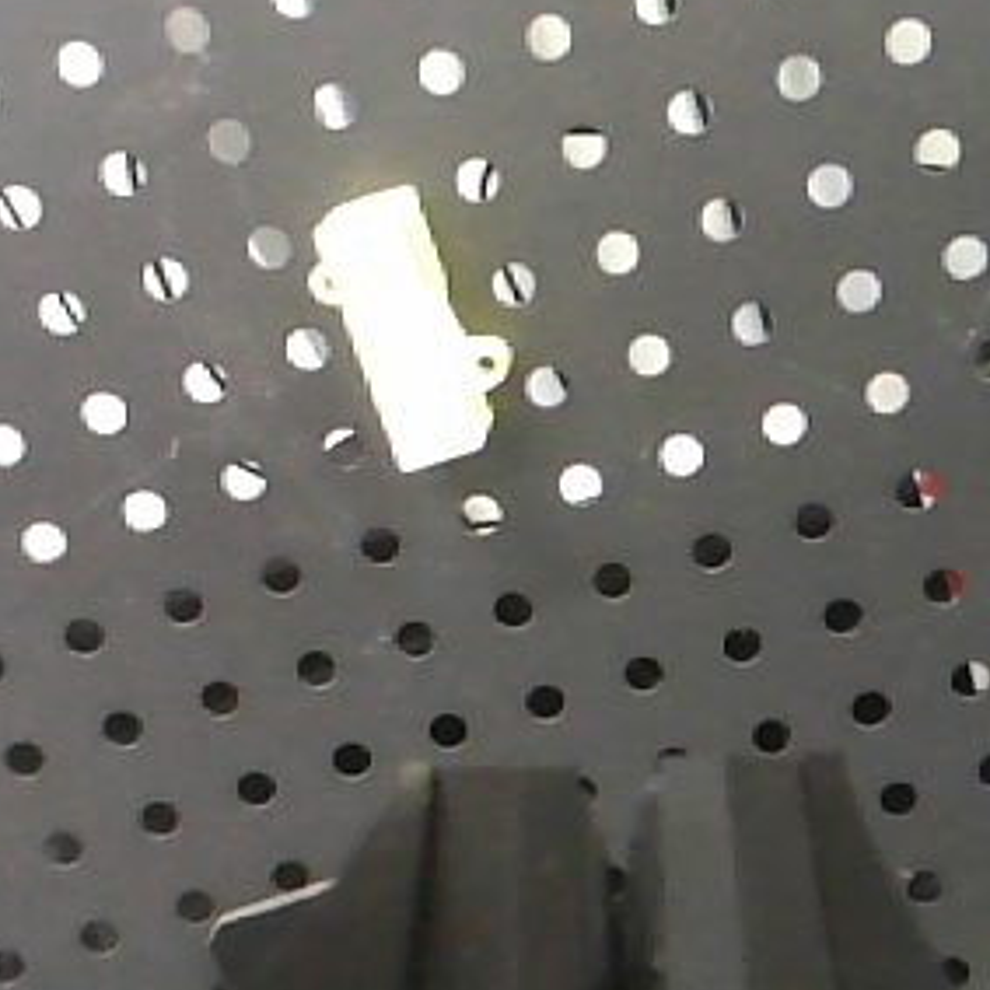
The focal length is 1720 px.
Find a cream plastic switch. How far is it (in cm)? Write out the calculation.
Location: (428, 372)
Edge pixels: (353, 200), (474, 452)
Size in the image = sqrt((474 - 353)^2 + (452 - 200)^2) = 280 px
Actual size: about 3.9 cm
Depth = focal length * actual size / size in the image = 1720 * 3.9 / 280 = 24.0 cm
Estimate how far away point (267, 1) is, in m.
0.24
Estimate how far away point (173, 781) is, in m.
0.27
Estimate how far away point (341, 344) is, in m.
0.25
